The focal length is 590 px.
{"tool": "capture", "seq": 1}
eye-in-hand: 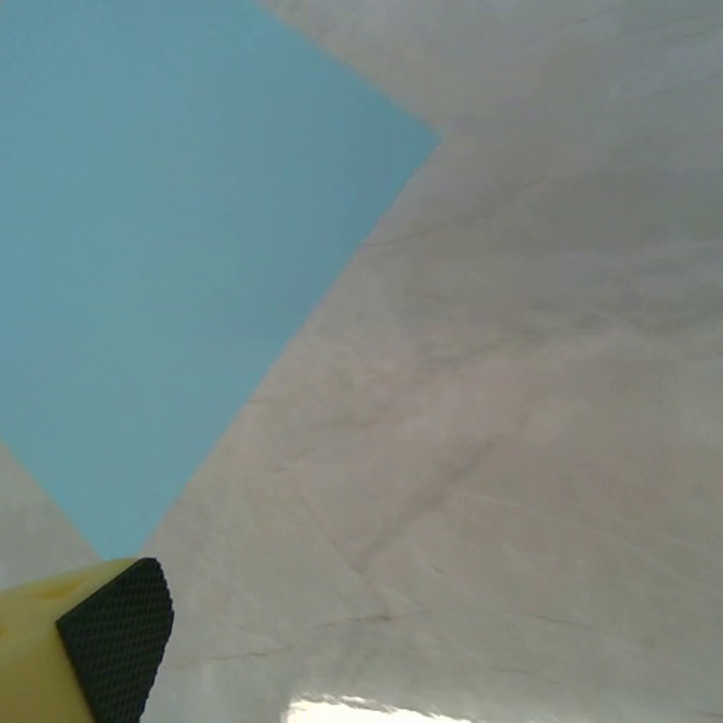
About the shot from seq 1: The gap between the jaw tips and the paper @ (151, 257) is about 17.9 cm.
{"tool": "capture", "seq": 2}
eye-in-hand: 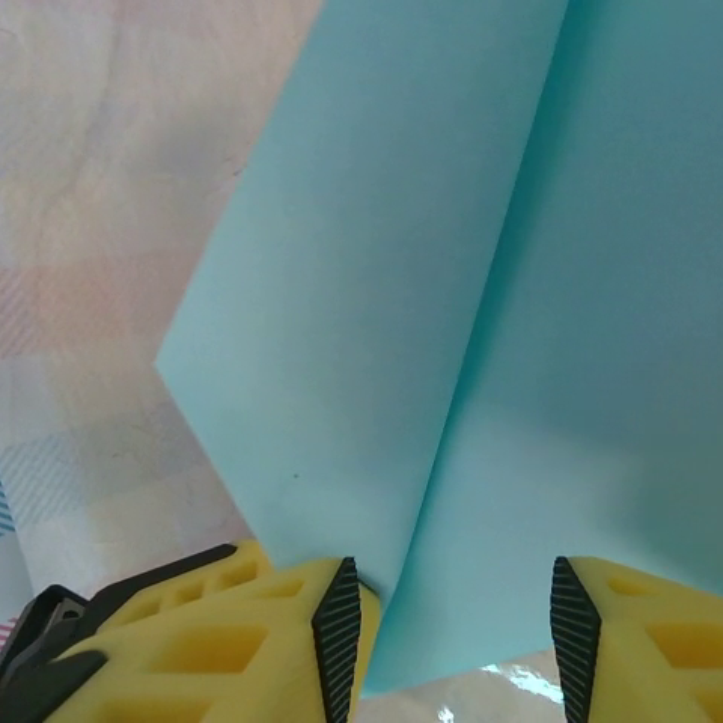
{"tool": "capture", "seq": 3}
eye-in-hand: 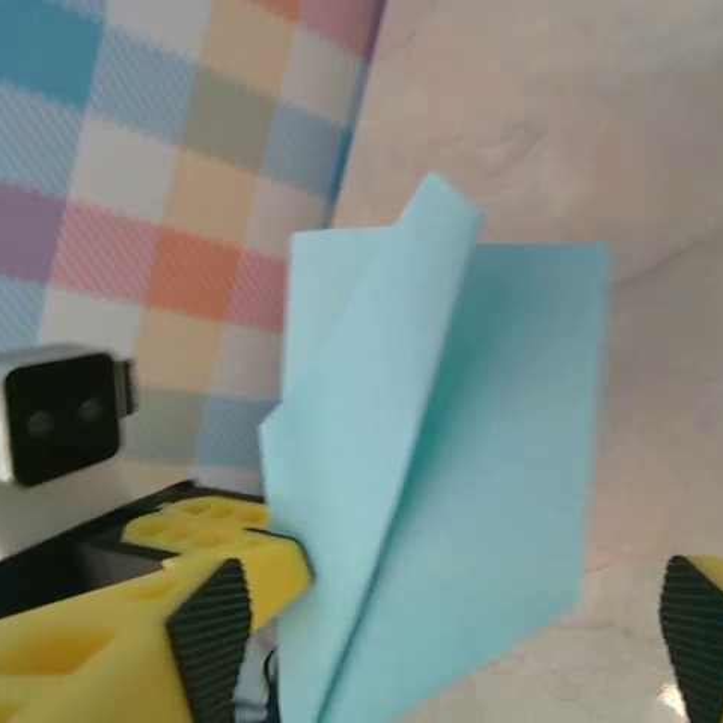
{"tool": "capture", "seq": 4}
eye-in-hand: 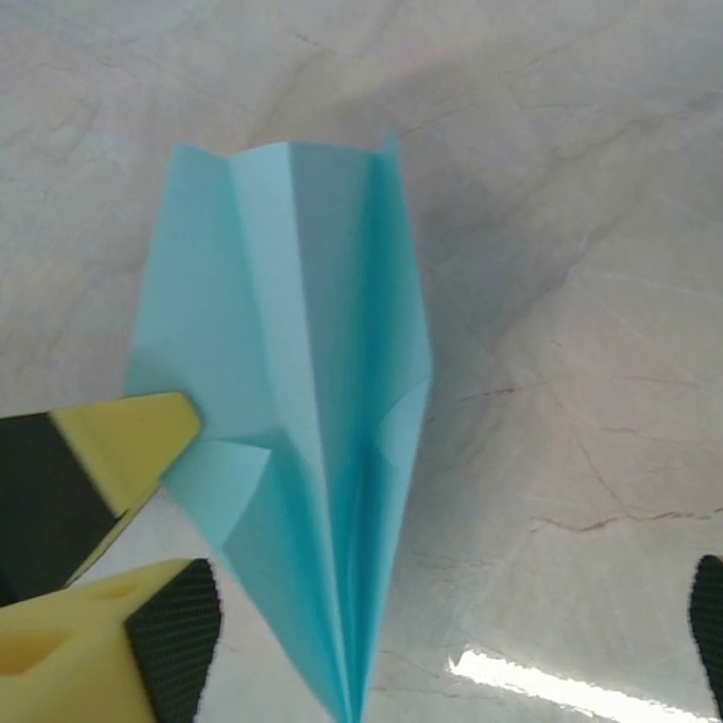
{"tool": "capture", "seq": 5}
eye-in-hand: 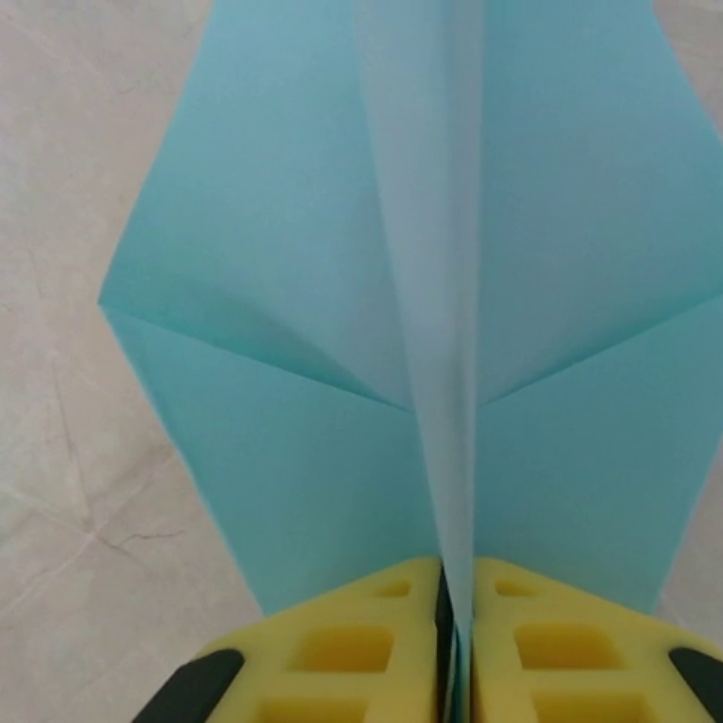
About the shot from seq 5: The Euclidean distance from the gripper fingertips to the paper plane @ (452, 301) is 4.5 cm.
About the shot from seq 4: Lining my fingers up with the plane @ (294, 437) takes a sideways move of 5.1 cm to the left.
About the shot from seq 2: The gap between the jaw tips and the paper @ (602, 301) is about 5.1 cm.
